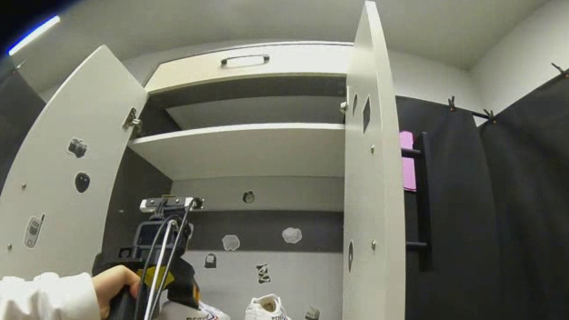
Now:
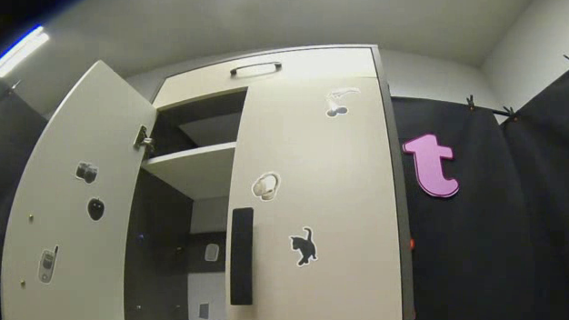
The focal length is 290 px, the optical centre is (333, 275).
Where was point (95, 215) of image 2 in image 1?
[81, 188]
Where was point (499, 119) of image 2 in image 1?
[478, 121]
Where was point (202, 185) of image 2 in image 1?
[183, 166]
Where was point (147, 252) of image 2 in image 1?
[126, 227]
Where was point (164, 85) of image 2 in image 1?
[158, 71]
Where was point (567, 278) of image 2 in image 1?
[530, 275]
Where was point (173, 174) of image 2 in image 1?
[156, 154]
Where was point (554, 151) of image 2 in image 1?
[528, 155]
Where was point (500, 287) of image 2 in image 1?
[463, 281]
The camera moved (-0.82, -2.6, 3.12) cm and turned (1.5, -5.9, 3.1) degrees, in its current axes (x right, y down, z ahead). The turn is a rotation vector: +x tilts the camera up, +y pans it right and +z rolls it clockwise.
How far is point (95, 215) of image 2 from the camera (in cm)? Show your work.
In image 1: (81, 188)
Lens distortion: too large to triangulate
Depth ≈ 34.9 cm
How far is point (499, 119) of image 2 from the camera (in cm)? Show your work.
In image 1: (478, 121)
Lens distortion: too large to triangulate
Depth ≈ 92.8 cm
